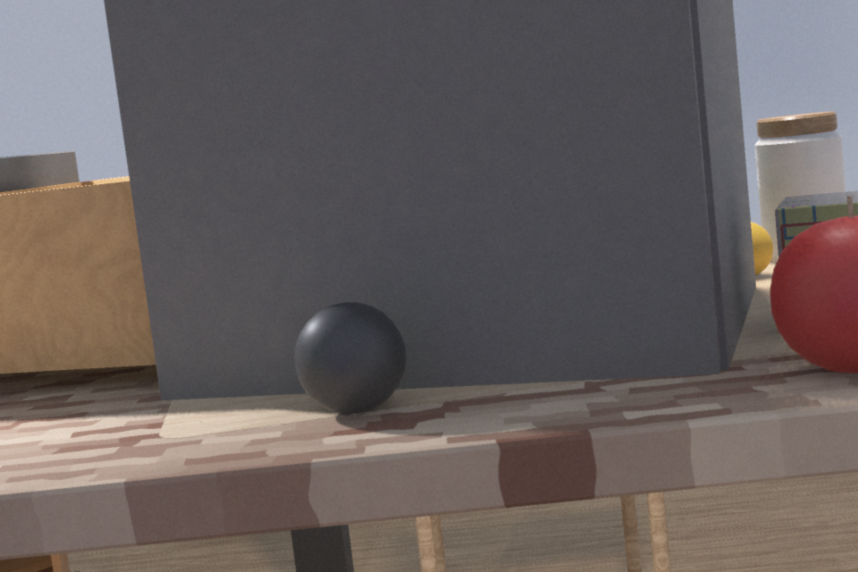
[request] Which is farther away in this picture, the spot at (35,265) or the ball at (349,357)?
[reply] spot at (35,265)
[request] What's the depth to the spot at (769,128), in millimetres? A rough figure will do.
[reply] 993
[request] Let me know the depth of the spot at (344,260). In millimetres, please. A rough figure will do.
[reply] 684
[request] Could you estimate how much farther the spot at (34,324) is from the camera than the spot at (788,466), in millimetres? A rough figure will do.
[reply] 237
